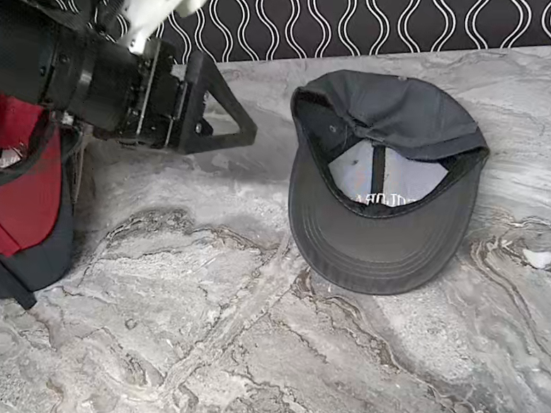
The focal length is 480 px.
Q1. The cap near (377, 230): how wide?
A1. approx. 16.9 cm

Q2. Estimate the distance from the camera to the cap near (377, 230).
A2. approx. 44.7 cm

